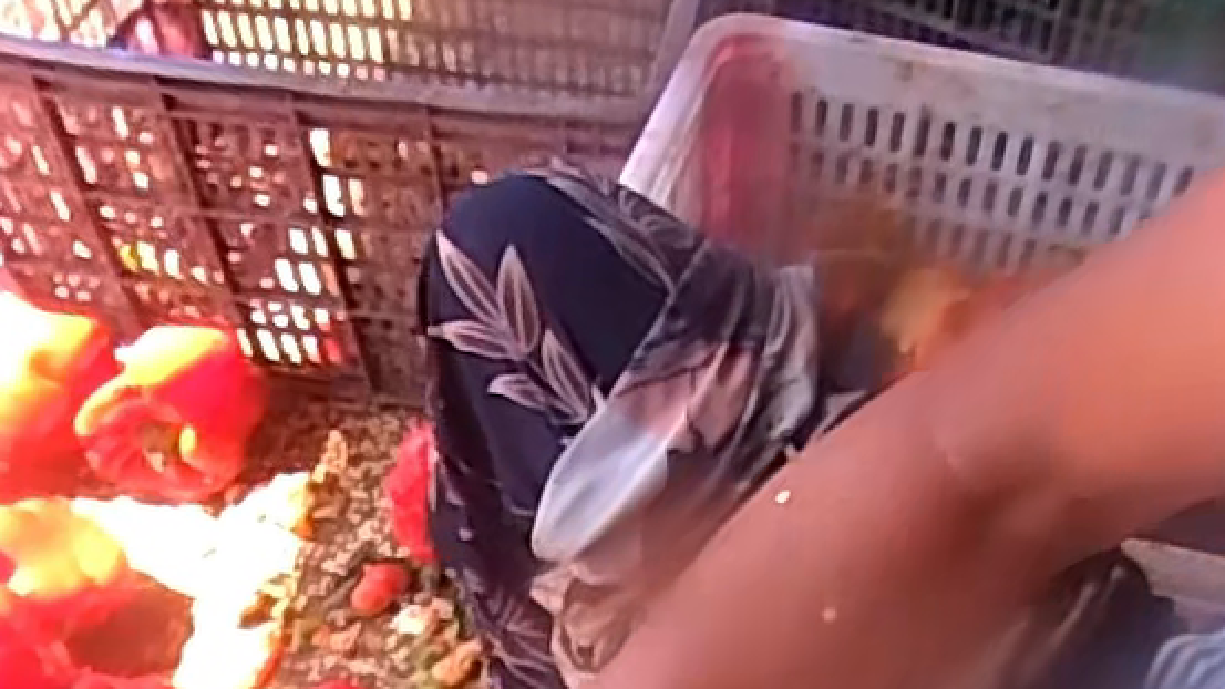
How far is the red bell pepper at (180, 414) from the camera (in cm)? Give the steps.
Edges: (75, 416), (263, 416)
Real size: about 12.9 cm
Size in the image = 263 - 75 = 188 px
Focal length: about 1390 px
Depth = focal length * real size / size in the image = 1390 * 12.9 / 188 = 95.4 cm
